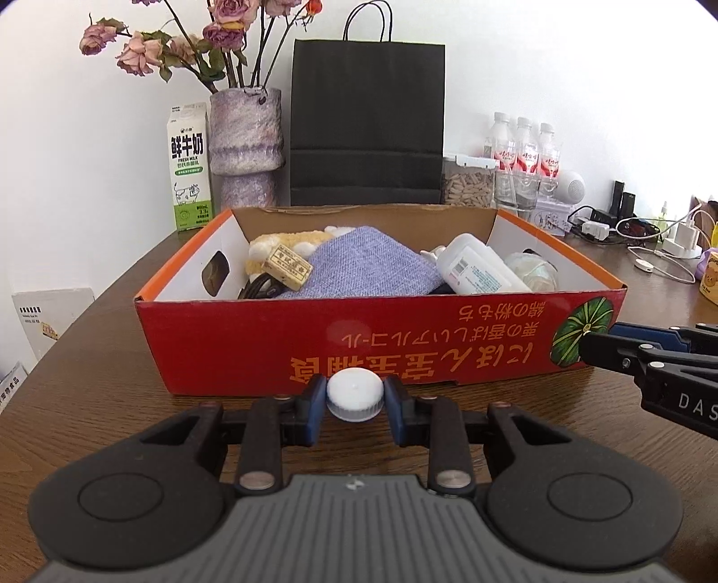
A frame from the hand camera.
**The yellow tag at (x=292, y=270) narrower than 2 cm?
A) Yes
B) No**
B

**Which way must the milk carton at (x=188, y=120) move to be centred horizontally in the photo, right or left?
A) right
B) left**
A

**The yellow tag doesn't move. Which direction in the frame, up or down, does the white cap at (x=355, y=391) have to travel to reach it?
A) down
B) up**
B

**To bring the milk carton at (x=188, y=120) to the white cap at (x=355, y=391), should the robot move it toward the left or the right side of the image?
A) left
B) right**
B

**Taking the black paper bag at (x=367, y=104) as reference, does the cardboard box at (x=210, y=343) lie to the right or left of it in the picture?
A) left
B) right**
A

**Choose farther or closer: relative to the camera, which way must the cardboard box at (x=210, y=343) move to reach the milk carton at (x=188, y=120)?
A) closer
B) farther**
B

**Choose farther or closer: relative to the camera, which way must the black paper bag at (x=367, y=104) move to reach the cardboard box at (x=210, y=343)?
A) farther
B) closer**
B

